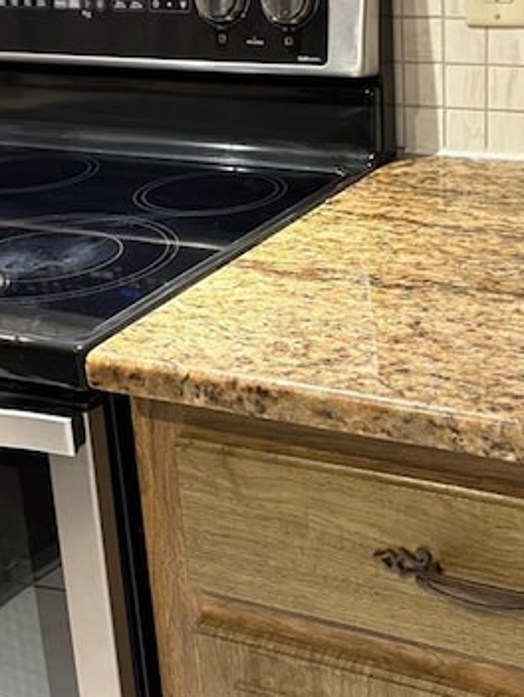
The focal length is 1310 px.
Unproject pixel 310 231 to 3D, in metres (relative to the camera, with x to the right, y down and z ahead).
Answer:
(0.05, -0.11, 1.26)

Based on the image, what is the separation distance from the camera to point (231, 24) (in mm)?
1454

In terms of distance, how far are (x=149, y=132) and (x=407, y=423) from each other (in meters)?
0.80

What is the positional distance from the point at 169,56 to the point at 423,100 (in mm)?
297

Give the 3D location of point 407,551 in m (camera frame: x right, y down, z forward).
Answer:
(0.11, 0.15, 0.97)

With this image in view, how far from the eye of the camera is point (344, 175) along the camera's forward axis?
1.44m

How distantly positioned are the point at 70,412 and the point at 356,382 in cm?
25

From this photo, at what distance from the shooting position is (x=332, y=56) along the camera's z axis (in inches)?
55.2

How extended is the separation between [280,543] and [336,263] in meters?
0.27

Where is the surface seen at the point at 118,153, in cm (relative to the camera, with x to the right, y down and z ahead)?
(-18, -24, 160)

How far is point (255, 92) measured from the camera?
149 centimetres

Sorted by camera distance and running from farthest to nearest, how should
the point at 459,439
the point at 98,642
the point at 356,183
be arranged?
the point at 356,183 → the point at 98,642 → the point at 459,439

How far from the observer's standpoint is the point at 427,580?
961 millimetres

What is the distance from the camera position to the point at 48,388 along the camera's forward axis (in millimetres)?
1054

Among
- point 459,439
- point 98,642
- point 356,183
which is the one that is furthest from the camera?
point 356,183

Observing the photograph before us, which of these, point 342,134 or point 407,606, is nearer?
point 407,606

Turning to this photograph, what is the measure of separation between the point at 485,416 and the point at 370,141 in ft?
2.11

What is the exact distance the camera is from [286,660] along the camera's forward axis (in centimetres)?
107

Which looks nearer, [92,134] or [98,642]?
[98,642]

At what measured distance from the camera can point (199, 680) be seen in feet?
3.71

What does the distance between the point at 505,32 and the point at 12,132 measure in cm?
65

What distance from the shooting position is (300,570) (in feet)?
3.37

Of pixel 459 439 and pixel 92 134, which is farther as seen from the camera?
pixel 92 134
